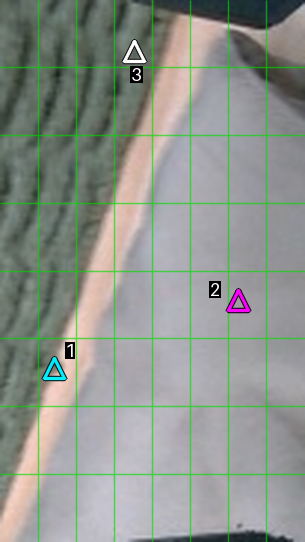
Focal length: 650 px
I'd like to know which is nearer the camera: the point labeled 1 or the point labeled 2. the point labeled 2
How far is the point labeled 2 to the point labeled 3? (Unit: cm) 6.8 centimetres
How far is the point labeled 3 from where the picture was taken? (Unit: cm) 16.9 centimetres
